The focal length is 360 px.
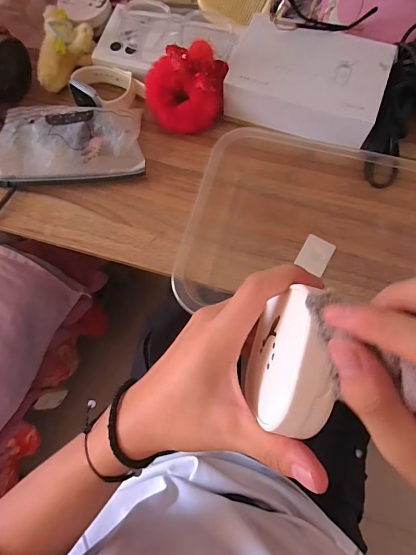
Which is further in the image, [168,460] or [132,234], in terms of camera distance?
[168,460]

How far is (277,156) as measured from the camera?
0.397m

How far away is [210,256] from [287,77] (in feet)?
0.676

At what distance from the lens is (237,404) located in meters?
0.204

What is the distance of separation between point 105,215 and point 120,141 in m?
0.084

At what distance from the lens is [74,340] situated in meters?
0.919

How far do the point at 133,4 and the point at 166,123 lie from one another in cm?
16.0

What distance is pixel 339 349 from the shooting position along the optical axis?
0.516ft

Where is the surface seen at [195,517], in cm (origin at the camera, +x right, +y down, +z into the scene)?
(-1.2, 22.8, 34.2)

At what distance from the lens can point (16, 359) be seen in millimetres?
636

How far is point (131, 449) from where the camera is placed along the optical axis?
22.4 centimetres

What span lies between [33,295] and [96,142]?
0.349 m

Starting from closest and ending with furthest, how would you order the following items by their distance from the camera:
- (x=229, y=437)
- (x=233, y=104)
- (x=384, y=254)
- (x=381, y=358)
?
1. (x=381, y=358)
2. (x=229, y=437)
3. (x=384, y=254)
4. (x=233, y=104)

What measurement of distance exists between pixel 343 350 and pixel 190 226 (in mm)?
216

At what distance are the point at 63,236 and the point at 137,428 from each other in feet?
0.812

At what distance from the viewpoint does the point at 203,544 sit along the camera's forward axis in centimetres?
30.4

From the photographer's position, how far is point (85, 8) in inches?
17.56

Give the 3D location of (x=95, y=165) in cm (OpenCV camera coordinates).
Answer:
(-12.6, -12.6, 40.3)

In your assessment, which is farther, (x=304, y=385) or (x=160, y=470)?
(x=160, y=470)

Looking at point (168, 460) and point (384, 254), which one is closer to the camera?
point (384, 254)

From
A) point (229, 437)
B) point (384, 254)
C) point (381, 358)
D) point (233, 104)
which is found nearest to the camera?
point (381, 358)

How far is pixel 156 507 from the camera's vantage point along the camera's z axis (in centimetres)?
36.5

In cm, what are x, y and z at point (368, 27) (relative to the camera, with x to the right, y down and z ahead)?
(18.9, -29.3, 42.2)
